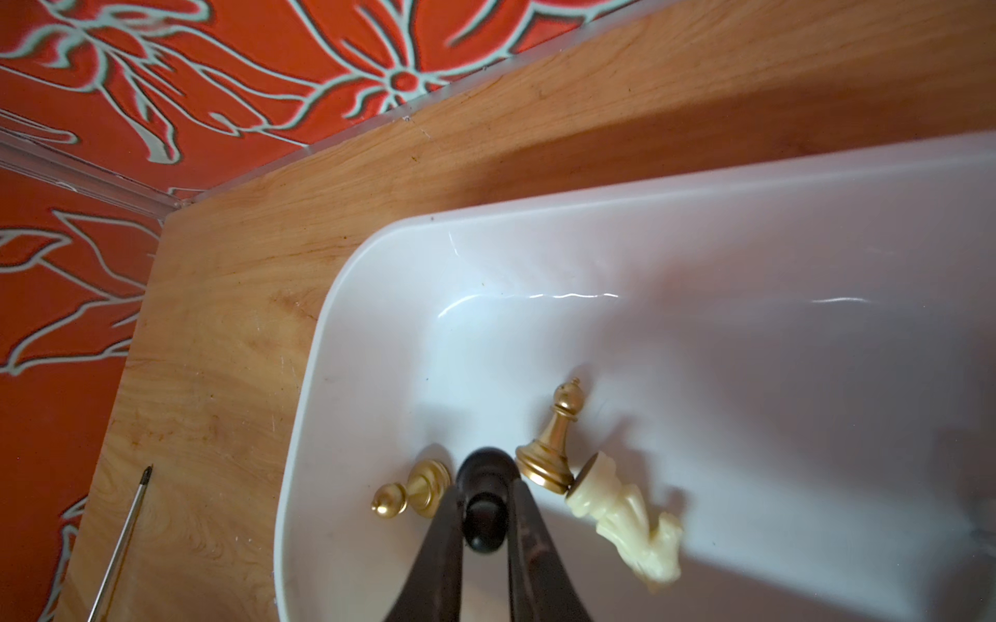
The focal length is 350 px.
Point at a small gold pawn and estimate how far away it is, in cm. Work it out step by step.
Pixel: (430, 480)
Opposite edges: (383, 517), (449, 473)
Size in the image = √((449 − 383)² + (517 − 473)²) = 79 px
True size ≈ 3.7 cm
Distance from the camera = focal length × true size / size in the image = 350 × 3.7 / 79 = 16.4 cm
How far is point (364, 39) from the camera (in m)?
0.26
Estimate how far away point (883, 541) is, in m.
0.10
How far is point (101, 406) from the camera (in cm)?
49.9
